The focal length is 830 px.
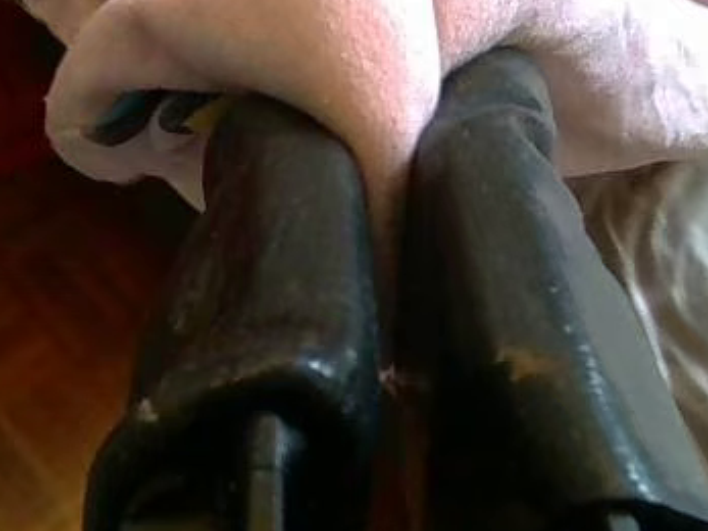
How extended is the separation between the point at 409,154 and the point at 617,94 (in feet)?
0.172

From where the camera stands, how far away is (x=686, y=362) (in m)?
0.419

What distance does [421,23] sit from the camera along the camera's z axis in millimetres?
72

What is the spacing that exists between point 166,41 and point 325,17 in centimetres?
1.9

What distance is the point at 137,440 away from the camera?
74mm

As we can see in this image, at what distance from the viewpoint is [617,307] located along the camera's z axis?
0.070 m

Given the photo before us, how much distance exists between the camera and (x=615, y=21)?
4.05 inches

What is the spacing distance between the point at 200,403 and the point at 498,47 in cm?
4.7

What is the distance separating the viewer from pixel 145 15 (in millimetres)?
79

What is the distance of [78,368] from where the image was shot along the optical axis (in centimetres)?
80.4

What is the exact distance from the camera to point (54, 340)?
2.665 ft

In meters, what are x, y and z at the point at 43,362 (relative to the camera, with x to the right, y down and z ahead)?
(-0.308, 0.095, 0.803)

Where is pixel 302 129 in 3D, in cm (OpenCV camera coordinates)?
(-0.4, -1.1, 6.6)

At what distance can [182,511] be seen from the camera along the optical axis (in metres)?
0.073

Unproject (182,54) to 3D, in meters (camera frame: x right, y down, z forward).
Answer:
(-0.017, -0.020, 0.077)
